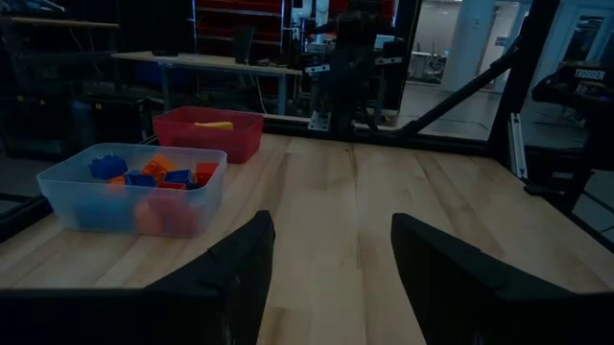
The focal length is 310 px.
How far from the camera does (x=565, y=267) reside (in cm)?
36.7

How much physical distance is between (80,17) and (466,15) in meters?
4.17

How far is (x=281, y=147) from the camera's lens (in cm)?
67.1

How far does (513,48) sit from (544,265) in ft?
1.67

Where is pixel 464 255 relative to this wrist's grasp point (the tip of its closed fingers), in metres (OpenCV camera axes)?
(0.027, 0.000, -0.036)

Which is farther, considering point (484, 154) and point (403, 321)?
point (484, 154)

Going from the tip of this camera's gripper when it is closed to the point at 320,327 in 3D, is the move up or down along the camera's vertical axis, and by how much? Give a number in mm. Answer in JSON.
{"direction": "down", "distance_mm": 112}

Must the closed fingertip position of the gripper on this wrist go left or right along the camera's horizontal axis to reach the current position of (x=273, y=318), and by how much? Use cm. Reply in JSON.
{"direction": "left", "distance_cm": 4.1}

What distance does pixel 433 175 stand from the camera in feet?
1.94

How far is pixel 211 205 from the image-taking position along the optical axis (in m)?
0.39

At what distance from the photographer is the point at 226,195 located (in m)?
0.46

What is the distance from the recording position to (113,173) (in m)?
0.42

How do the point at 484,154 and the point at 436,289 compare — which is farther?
the point at 484,154

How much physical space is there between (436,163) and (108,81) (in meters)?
3.28

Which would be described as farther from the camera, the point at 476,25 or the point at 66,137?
the point at 476,25

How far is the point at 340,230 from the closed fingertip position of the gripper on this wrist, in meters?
0.30

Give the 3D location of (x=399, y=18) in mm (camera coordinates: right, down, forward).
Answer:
(887, -1542, 3034)

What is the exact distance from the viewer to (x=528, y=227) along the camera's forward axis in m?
0.45

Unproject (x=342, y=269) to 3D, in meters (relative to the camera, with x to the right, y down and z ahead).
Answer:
(0.035, 0.102, 0.336)

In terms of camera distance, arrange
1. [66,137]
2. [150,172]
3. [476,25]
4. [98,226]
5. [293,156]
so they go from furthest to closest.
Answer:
[476,25], [66,137], [293,156], [150,172], [98,226]

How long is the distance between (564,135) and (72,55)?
513.1cm

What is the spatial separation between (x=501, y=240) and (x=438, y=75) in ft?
13.92

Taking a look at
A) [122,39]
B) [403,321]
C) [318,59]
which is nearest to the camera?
[403,321]

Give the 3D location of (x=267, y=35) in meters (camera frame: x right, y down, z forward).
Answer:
(-0.430, -1.422, 3.153)

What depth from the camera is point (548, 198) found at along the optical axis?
546 mm

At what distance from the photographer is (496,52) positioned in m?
3.89

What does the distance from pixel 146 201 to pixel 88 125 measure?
2.45 meters
